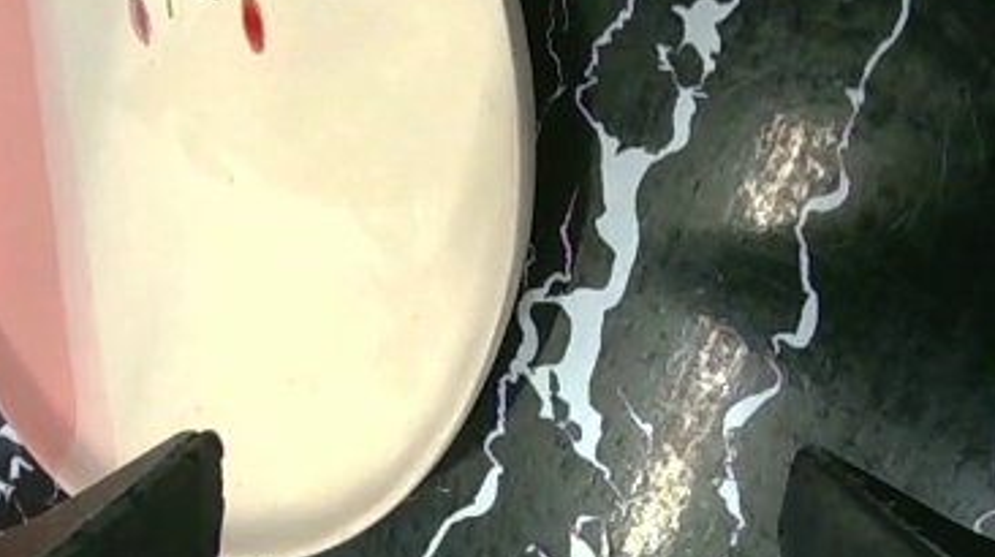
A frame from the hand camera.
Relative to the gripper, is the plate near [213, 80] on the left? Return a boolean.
True
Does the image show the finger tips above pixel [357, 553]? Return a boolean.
True
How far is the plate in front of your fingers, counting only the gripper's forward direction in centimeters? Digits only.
11.4
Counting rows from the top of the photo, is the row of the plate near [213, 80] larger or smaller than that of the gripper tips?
Smaller
